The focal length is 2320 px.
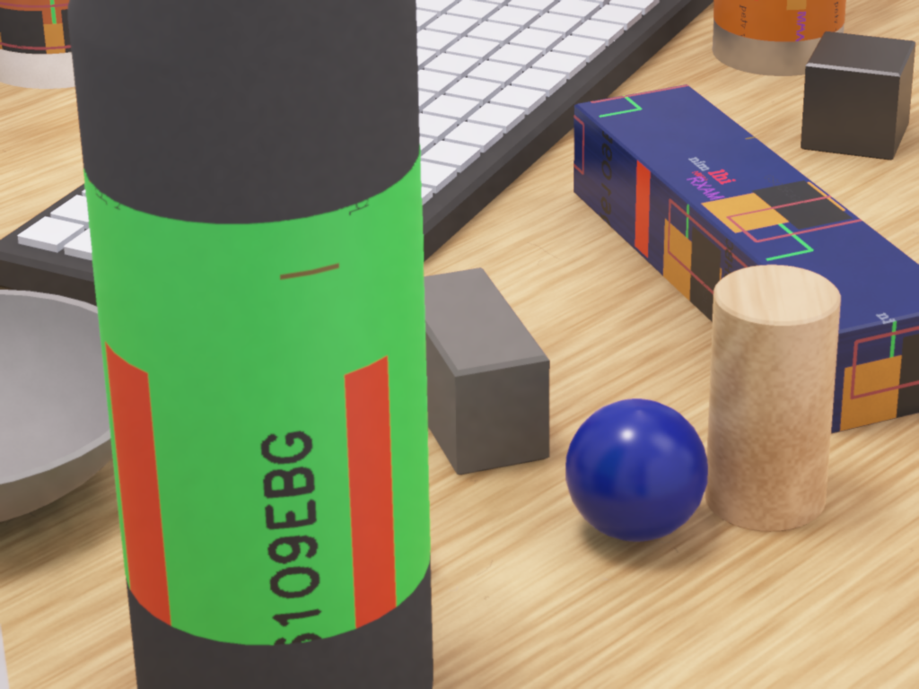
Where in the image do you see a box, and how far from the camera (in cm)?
(748,216), 75.0 cm

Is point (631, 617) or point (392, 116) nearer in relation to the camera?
point (392, 116)

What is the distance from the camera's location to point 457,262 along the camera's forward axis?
2.635ft

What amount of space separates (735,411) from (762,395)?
0.41 inches

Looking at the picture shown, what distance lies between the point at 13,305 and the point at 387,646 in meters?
0.219

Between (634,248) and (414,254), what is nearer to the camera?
(414,254)

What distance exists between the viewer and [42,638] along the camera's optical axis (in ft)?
2.021

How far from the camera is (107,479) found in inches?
26.94

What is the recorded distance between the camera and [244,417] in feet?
1.690

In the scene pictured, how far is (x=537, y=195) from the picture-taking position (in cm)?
84.9

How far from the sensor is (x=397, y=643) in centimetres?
56.3

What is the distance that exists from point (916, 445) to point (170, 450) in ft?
0.864

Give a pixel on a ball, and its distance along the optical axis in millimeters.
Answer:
(636,470), 627 millimeters

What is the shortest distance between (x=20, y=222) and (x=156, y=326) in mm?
340

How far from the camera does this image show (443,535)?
0.656m

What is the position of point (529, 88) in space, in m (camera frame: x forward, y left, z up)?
(0.895, -0.027, 0.099)

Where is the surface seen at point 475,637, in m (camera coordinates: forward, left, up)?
(0.614, -0.004, -0.077)

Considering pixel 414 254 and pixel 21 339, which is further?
pixel 21 339

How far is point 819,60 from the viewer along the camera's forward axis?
2.839 feet
